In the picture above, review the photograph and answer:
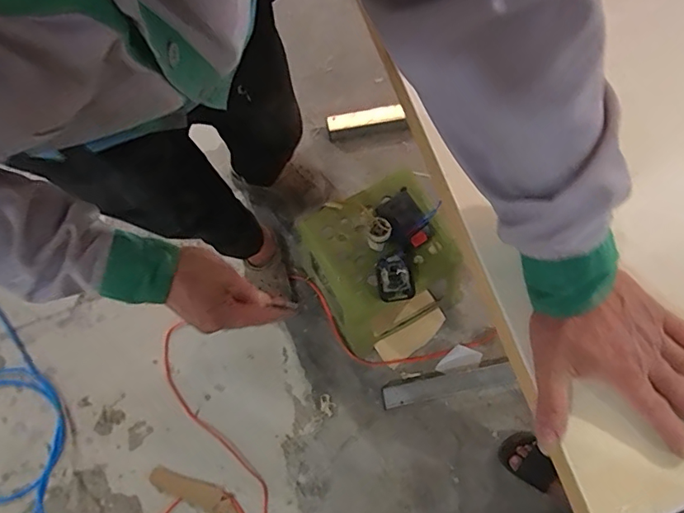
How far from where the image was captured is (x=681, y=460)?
34.7 centimetres

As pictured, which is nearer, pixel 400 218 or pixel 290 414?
pixel 400 218

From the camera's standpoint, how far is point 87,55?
27.1cm

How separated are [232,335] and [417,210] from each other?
0.593 metres

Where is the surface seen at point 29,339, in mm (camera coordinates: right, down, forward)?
(-772, 214, 1324)

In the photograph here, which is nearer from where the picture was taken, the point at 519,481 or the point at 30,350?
the point at 519,481

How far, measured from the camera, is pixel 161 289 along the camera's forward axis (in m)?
0.492

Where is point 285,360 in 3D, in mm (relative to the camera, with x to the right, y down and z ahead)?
(-133, 265, 1242)

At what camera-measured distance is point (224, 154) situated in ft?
4.226

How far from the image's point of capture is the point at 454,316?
122.3 cm

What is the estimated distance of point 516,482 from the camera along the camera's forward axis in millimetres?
1091

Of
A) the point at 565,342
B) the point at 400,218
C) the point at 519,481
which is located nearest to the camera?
the point at 565,342

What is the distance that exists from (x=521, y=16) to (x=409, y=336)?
3.368 ft

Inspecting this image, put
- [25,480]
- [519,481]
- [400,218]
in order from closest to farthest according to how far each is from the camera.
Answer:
[400,218] < [519,481] < [25,480]

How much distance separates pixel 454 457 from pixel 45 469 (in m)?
0.954

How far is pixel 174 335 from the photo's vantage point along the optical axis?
129.1cm

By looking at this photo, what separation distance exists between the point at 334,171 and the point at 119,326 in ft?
2.271

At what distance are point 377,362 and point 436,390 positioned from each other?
0.526 feet

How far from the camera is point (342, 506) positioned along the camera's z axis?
111.0cm

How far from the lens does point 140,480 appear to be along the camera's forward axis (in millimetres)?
1183

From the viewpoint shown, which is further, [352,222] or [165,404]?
[165,404]

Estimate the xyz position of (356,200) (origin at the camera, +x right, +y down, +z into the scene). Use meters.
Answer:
(0.035, -0.114, 1.033)

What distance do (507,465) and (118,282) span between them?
3.184ft
